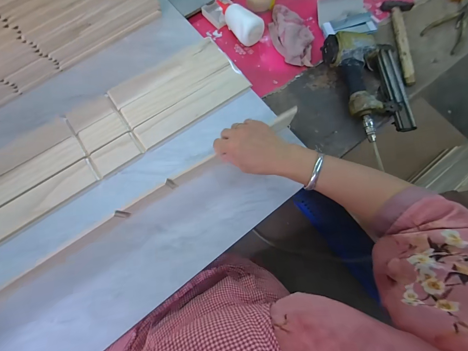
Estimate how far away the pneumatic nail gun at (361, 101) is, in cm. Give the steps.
Edges: (331, 34), (374, 142)
Real size ≈ 25.5 cm
Size in pixels = √((374 − 331)² + (142 − 34)²) = 116 px
Focal length ≈ 230 px
Distance from the camera = focal length × real size / size in pixels = 230 × 25.5 / 116 = 50.6 cm
